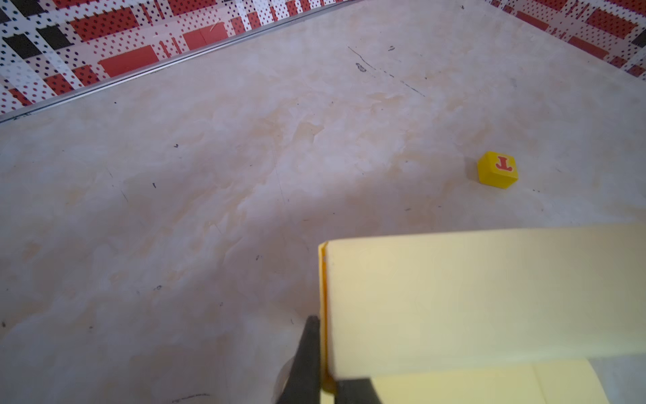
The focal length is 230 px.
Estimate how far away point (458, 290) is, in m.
0.07
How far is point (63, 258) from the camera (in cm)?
18.6
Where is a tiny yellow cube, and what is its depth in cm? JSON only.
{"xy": [496, 166], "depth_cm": 23.8}
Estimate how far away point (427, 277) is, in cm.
7.6
